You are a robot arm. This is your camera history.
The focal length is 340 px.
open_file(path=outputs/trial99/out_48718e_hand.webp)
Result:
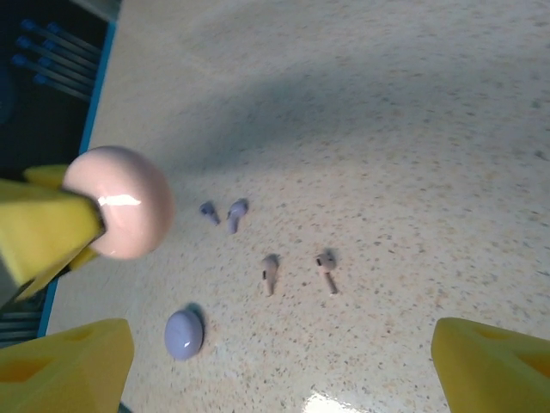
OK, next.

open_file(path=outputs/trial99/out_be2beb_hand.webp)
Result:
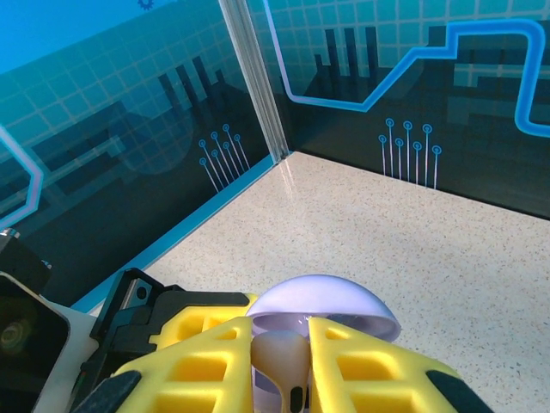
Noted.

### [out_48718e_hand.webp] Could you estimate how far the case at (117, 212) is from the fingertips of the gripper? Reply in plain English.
Close to 8.1 cm.

